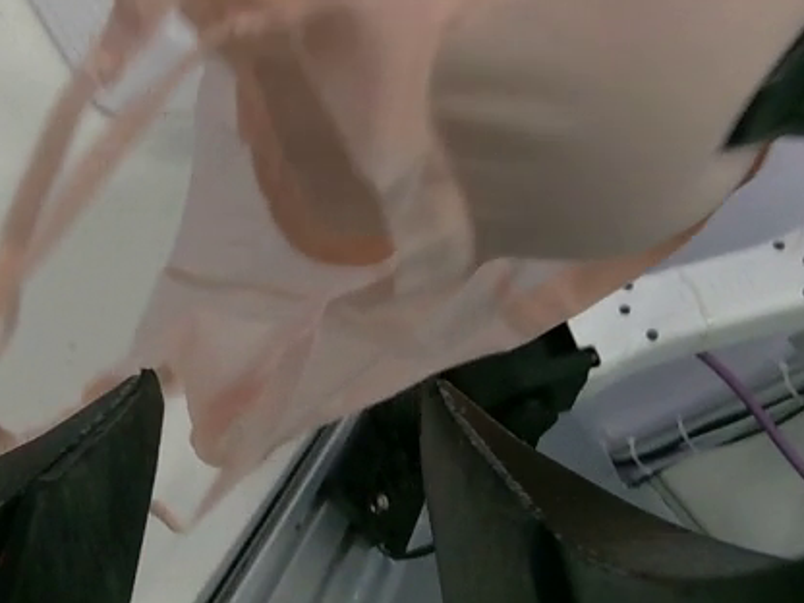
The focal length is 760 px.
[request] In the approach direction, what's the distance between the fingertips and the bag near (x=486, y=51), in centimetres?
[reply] Roughly 2cm ahead of the tips.
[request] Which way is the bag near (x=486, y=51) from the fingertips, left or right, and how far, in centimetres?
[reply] Looks like 3cm right.
